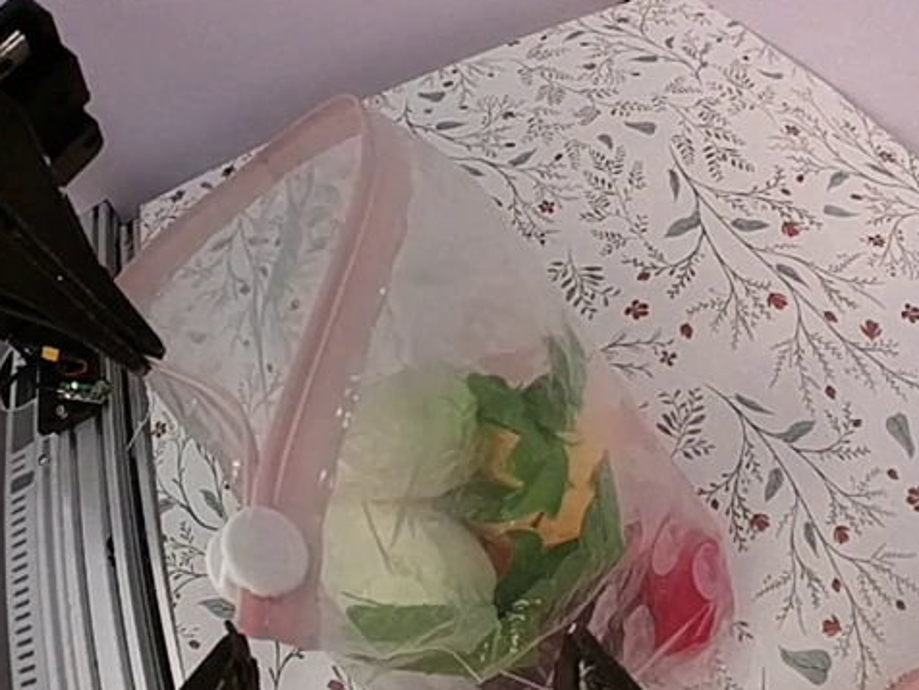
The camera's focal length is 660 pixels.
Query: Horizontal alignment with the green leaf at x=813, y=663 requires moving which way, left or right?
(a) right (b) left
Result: (a) right
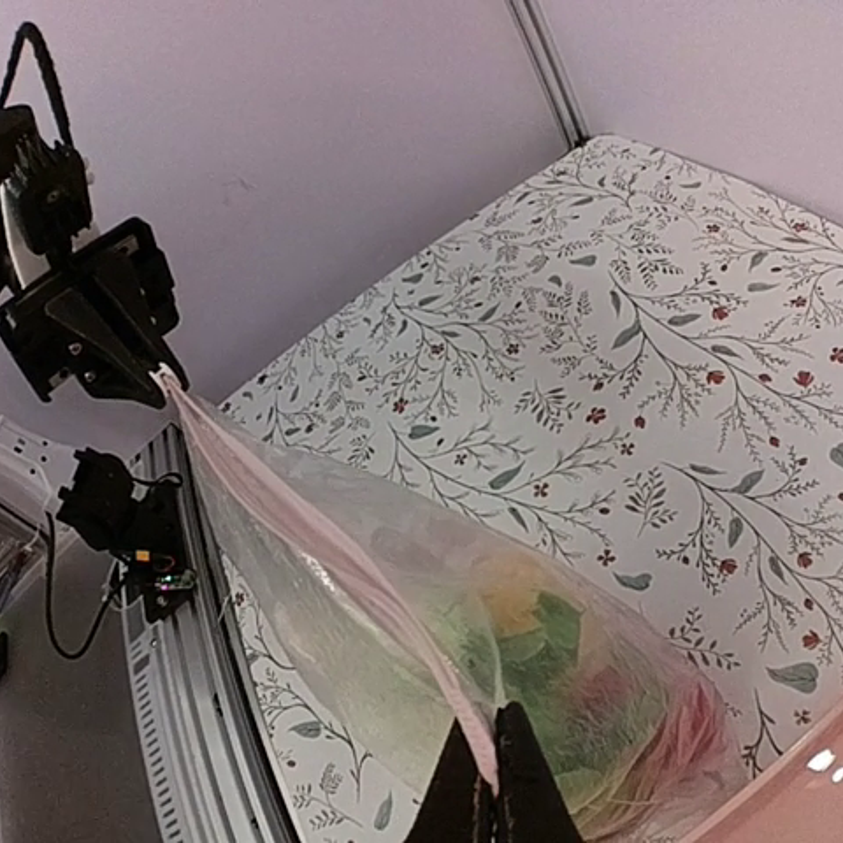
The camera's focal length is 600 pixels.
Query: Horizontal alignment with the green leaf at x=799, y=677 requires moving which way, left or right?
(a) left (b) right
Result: (b) right
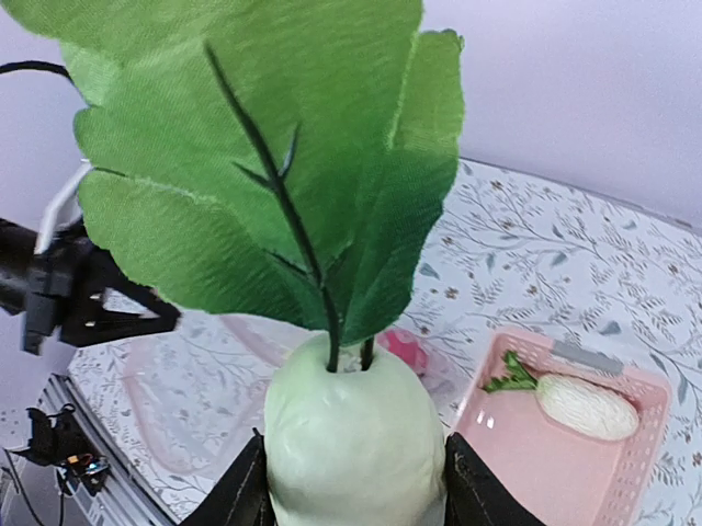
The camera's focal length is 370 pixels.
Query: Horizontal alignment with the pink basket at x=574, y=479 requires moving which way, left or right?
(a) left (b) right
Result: (b) right
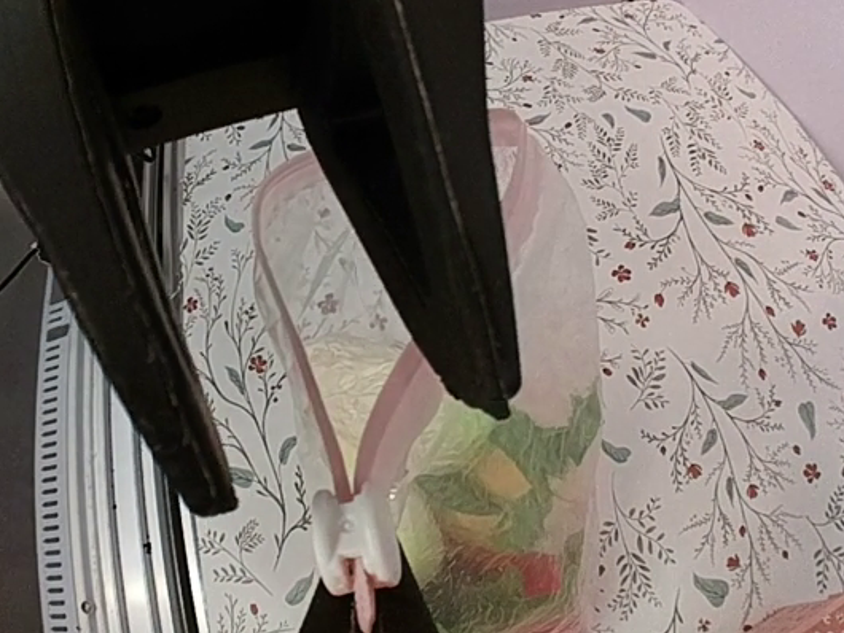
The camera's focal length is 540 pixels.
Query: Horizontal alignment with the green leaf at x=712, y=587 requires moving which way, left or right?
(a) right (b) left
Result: (a) right
